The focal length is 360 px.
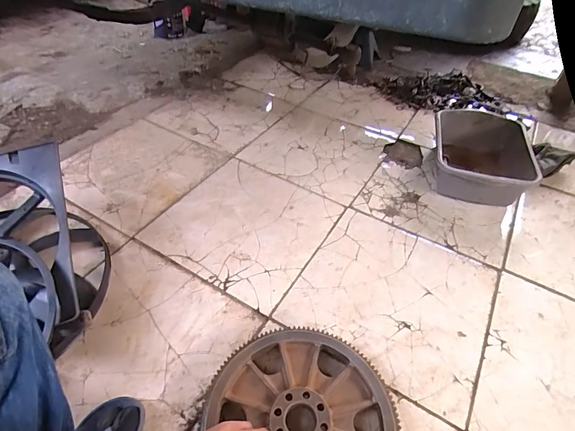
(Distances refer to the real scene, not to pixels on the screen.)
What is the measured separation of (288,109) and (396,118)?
0.405m

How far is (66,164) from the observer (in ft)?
3.422

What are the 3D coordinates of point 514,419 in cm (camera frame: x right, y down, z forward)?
(40.0, 35.9, 62.7)

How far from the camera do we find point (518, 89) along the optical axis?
1.459m

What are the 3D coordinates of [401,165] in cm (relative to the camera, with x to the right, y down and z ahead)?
(36.5, -16.1, 114.1)

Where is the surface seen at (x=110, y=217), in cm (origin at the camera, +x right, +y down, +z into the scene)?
(-46.7, 0.5, 94.0)

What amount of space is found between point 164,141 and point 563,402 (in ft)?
3.934

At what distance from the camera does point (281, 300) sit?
0.782m

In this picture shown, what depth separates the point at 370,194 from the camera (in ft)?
3.420

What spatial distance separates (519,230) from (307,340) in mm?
669

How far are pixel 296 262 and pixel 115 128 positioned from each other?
2.626 feet

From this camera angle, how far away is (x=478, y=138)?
1158mm

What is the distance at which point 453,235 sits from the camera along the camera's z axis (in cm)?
92.4

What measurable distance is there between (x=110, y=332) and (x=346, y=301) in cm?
49.7

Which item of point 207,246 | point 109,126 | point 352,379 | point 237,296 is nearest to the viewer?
point 352,379

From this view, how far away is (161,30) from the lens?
1.639 meters

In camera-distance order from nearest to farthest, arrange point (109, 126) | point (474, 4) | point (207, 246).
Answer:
1. point (474, 4)
2. point (207, 246)
3. point (109, 126)

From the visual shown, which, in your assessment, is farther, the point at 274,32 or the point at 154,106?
the point at 154,106

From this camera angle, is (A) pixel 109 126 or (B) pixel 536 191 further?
(A) pixel 109 126

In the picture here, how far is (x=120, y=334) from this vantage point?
0.717 meters

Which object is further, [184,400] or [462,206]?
[462,206]

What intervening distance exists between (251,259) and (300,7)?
536mm

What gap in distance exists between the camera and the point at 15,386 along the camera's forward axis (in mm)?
328
